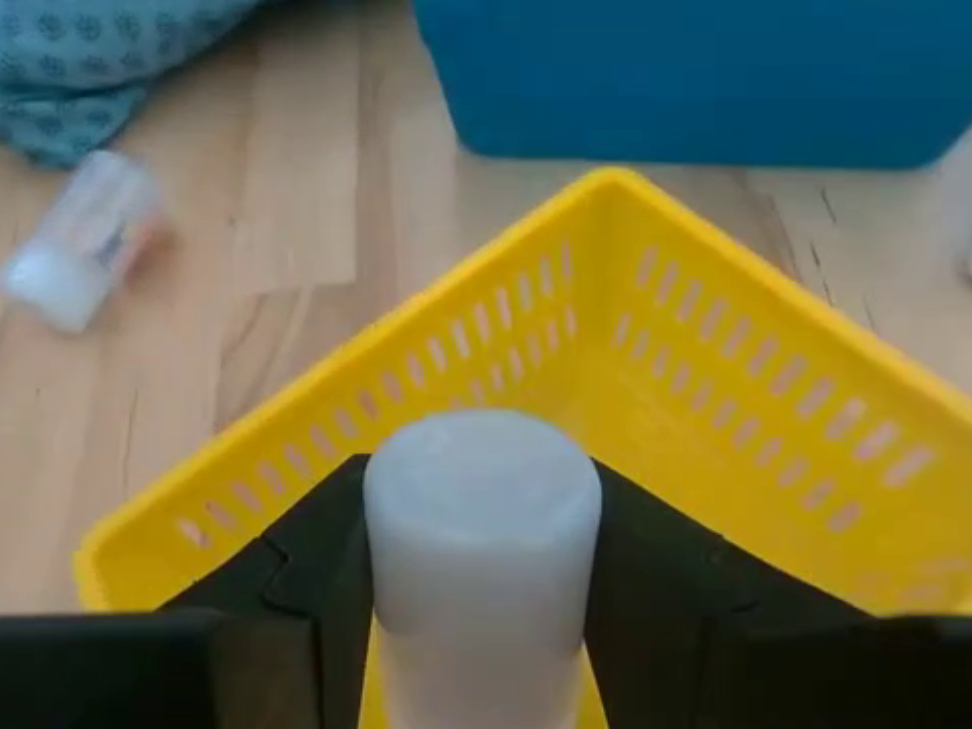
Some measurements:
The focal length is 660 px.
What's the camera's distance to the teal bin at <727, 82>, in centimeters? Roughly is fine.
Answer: 20 cm
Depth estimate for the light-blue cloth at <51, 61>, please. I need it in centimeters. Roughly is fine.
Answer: 26 cm
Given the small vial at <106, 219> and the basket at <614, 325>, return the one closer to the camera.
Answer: The basket
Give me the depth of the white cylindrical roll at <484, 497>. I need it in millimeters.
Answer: 85 mm
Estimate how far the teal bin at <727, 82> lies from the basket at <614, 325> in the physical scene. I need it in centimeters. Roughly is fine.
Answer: 8 cm
